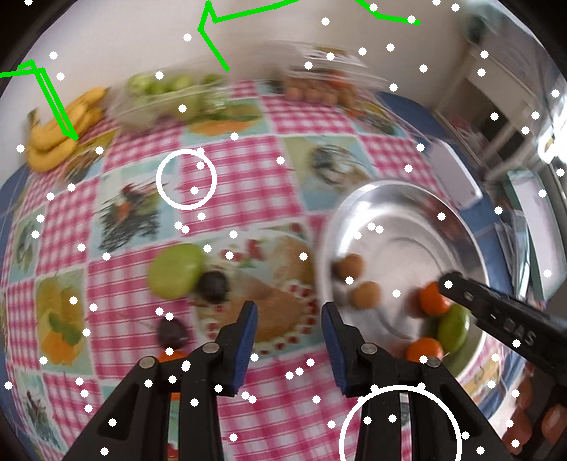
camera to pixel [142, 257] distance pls 179 millimetres.
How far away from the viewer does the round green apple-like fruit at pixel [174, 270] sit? 150 millimetres.
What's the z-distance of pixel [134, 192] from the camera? 203 millimetres.
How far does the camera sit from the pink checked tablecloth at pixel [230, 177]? 226 millimetres.
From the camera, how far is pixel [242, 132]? 254 millimetres.
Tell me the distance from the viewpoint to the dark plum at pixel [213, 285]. 162 millimetres.
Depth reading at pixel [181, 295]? 156 millimetres.
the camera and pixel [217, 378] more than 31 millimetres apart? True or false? True.
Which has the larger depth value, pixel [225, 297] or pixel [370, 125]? Pixel [370, 125].
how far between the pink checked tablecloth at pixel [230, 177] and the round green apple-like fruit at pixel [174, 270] 124 millimetres.
